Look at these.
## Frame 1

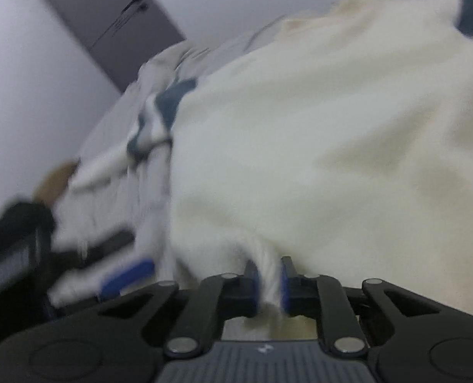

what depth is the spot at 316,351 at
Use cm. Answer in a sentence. The spot at 316,351 is at a depth of 6 cm.
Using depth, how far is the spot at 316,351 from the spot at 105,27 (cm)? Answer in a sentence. The distance from the spot at 316,351 to the spot at 105,27 is 234 cm.
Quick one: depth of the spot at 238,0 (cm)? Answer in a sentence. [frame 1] The camera sees the spot at 238,0 at a depth of 121 cm.
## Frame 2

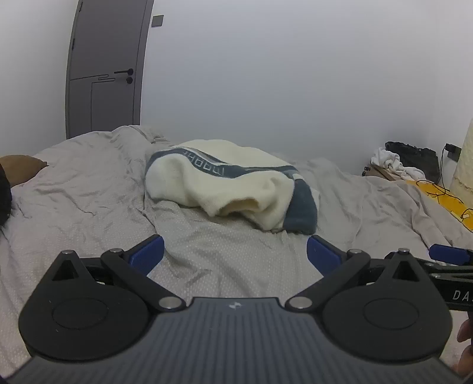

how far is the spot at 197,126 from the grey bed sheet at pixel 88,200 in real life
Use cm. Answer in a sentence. Measured point to point, the grey bed sheet at pixel 88,200 and the spot at 197,126 are 115 cm apart.
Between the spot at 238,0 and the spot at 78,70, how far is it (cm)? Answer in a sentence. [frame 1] The estimated distance from the spot at 238,0 to the spot at 78,70 is 163 cm.
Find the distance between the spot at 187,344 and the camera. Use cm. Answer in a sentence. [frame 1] The image puts the spot at 187,344 at a depth of 6 cm.
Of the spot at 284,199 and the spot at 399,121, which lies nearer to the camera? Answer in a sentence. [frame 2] Comparing the spot at 284,199 with the spot at 399,121, the nearer to the camera is the spot at 284,199.
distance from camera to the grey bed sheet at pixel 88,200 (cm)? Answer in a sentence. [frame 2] Seen from the camera, the grey bed sheet at pixel 88,200 lies at a depth of 50 cm.
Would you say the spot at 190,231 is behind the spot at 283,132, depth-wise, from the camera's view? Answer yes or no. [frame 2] no
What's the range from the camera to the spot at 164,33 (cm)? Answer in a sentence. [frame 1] The camera sees the spot at 164,33 at a depth of 160 cm.
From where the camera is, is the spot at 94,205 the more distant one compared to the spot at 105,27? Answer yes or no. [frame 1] no
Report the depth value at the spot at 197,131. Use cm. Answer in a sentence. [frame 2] The distance between the camera and the spot at 197,131 comes out to 156 cm.
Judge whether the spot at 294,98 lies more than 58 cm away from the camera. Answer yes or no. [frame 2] yes
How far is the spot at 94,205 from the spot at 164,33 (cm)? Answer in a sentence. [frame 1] In the real scene, the spot at 94,205 and the spot at 164,33 are separated by 142 cm, point to point.
